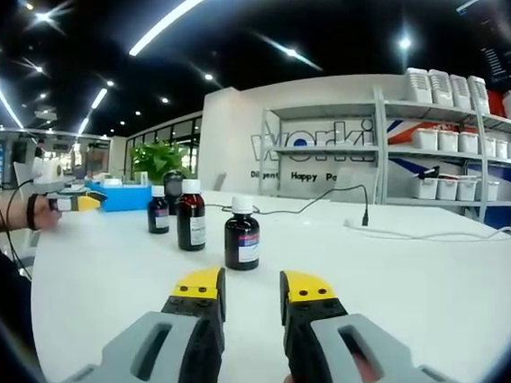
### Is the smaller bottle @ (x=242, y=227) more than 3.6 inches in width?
no

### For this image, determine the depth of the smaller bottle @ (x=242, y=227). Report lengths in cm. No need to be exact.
23

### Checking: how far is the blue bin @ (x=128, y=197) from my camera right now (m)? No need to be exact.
0.51

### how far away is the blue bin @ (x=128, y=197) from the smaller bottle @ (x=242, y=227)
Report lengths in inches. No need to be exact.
19

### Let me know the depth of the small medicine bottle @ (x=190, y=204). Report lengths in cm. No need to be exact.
28

